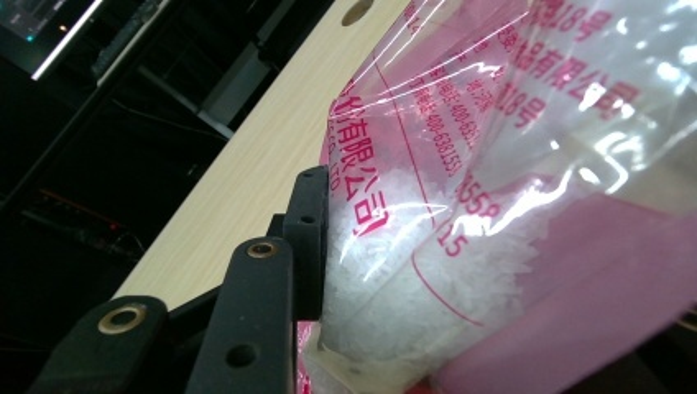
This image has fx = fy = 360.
Of the two, the spot at (173,179) and the spot at (334,71), which is closest to the camera? -> The spot at (334,71)
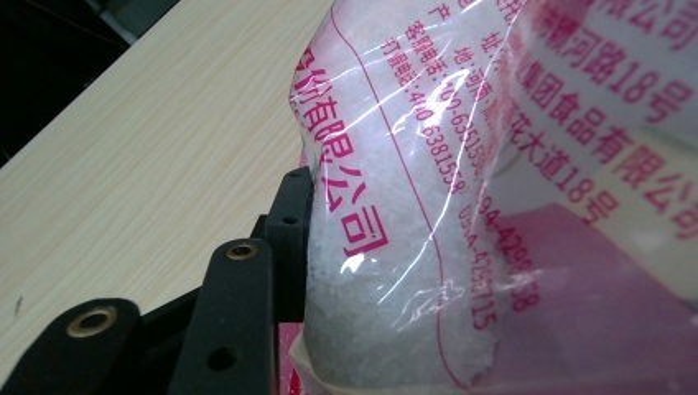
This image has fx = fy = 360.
Of the two, the spot at (4,223) and the spot at (241,92), which is closest to the camera? -> The spot at (241,92)
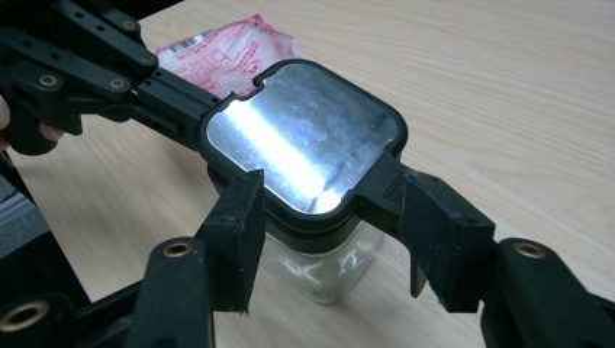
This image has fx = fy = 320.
Of the two, the spot at (244,195) and the spot at (221,158), which is closest to the camera? -> The spot at (244,195)
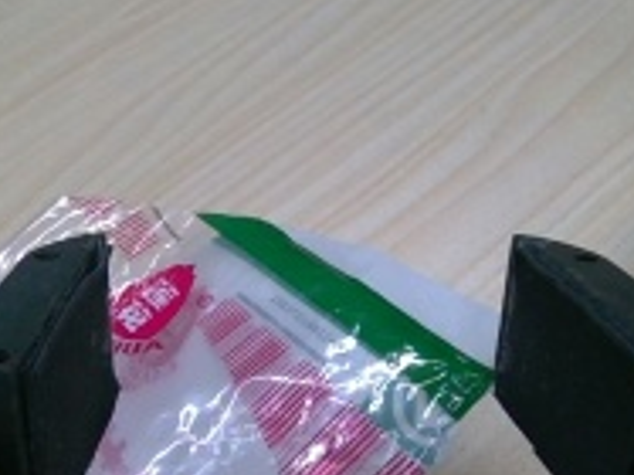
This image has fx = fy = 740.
Of the two, the spot at (350,123) and the spot at (459,442), which is closest to the camera? -> The spot at (459,442)
